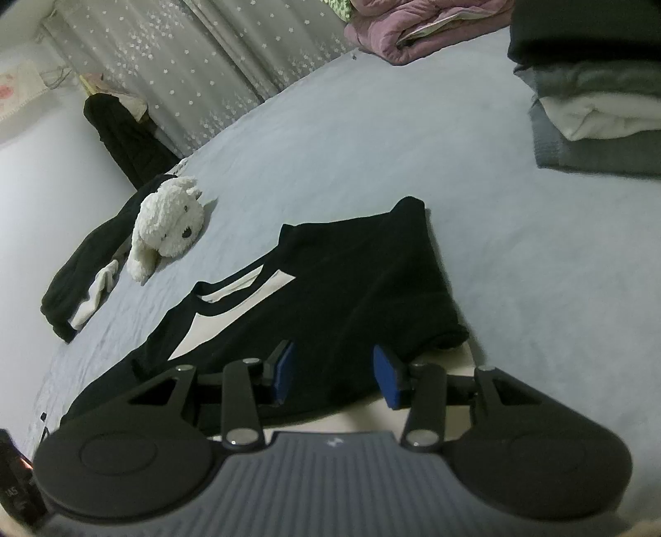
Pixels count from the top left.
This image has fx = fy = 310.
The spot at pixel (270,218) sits 15.7 inches from the camera.
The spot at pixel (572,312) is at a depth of 5.4 inches.
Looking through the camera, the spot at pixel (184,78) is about 70.5 inches away.
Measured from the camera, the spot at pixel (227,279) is 14.1 inches away.
